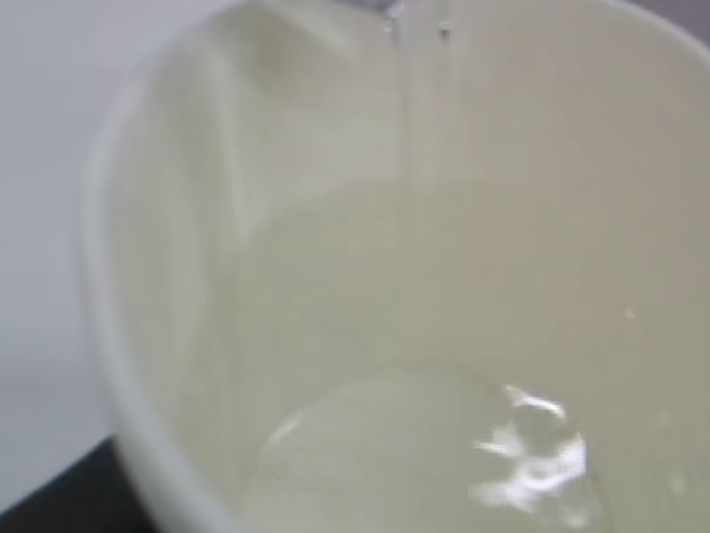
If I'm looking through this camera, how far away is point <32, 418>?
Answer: The depth is 0.329 meters.
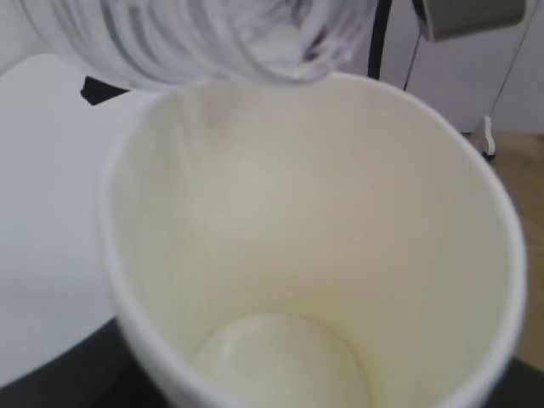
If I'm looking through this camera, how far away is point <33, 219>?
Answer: The depth is 0.393 meters.
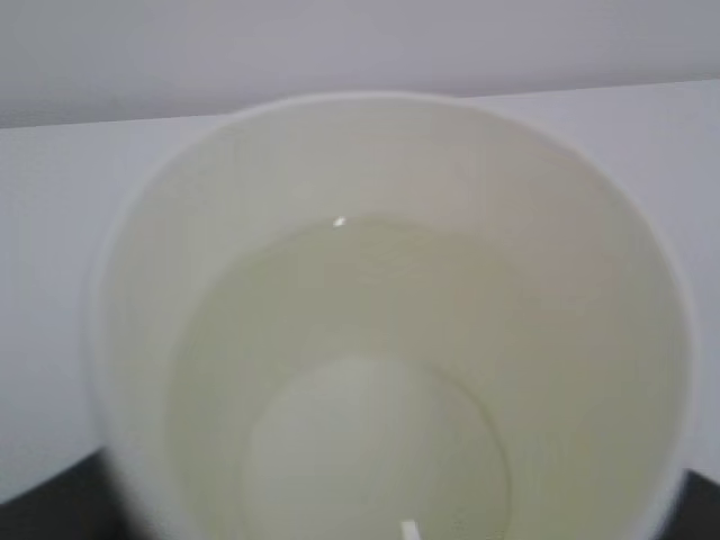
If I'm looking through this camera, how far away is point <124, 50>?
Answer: The depth is 0.295 meters.
